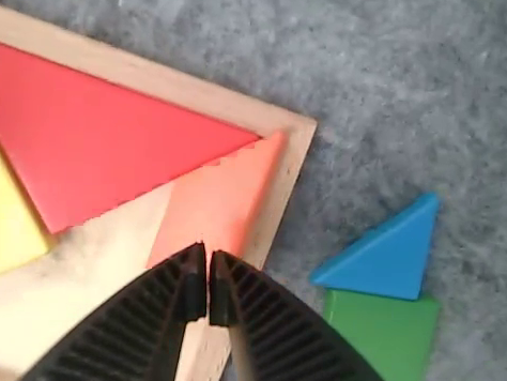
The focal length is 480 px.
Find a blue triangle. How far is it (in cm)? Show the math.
Location: (382, 253)
Endpoints: (369, 231), (414, 298)
Apparent size = √((414 - 369)² + (298 - 231)²) = 81 px
Real size ≈ 2.5 cm
Distance = focal length · real size / apparent size = 480 · 2.5 / 81 = 14.8 cm
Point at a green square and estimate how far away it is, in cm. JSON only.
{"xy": [382, 337], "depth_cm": 15.7}
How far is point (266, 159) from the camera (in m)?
0.14
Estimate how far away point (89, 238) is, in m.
0.15
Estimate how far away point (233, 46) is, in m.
0.15
